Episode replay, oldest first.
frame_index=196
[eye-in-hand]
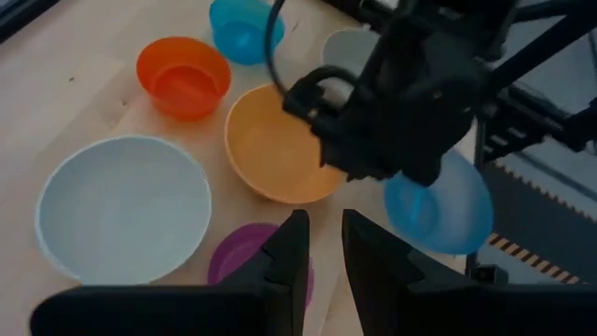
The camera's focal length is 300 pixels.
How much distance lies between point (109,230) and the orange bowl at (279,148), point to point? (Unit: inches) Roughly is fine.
9

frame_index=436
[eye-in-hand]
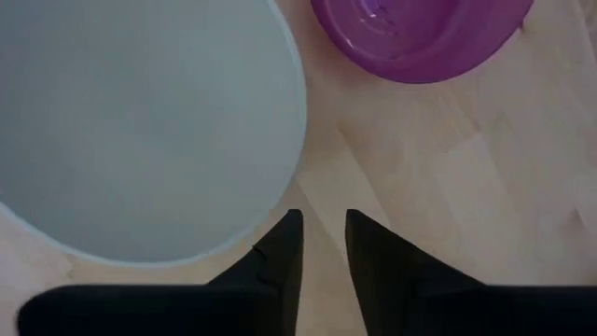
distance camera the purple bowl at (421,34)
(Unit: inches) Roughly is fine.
8

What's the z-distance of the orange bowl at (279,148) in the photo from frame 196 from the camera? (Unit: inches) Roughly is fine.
18

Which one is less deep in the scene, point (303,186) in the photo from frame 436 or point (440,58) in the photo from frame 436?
point (440,58) in the photo from frame 436

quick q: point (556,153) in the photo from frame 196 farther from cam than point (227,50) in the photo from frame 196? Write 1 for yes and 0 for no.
1

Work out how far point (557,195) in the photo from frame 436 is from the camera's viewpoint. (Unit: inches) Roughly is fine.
9

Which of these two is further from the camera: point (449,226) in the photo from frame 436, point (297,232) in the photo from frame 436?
point (449,226) in the photo from frame 436

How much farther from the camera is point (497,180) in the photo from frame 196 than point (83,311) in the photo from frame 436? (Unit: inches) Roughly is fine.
64

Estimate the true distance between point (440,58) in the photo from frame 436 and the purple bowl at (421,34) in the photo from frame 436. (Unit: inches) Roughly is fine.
1

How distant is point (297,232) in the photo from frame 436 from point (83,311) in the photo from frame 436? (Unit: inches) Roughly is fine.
2

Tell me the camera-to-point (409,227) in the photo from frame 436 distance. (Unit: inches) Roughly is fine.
9

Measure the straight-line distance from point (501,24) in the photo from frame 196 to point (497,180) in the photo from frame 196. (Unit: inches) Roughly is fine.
68

